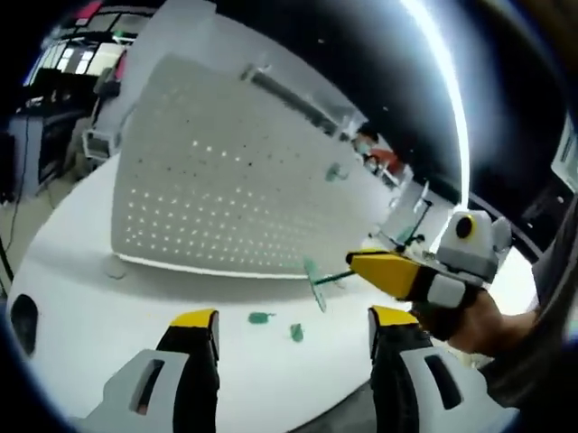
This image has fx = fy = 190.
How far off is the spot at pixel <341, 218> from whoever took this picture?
About 522 mm
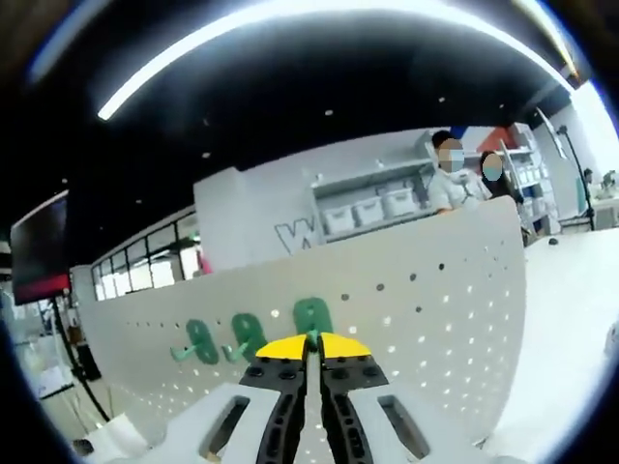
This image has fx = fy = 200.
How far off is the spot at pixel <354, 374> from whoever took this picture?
About 67 mm
